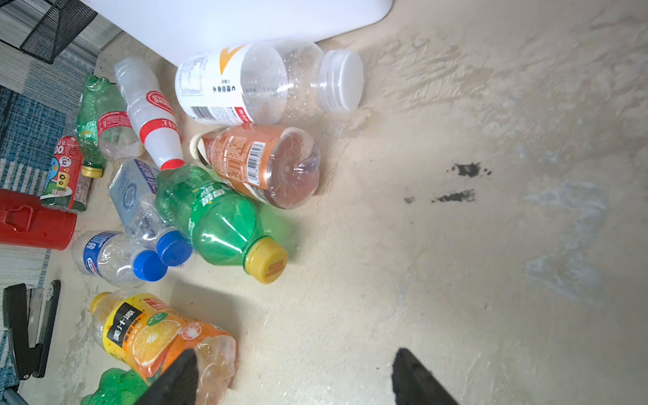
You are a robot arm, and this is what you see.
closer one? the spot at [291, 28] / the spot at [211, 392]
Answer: The spot at [211, 392]
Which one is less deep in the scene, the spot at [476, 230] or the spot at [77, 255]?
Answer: The spot at [476, 230]
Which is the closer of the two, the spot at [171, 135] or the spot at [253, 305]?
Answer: The spot at [253, 305]
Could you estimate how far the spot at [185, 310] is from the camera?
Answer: 281 millimeters
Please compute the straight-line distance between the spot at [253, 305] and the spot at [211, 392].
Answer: 71 millimeters
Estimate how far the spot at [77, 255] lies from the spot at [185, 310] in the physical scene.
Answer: 168 millimeters
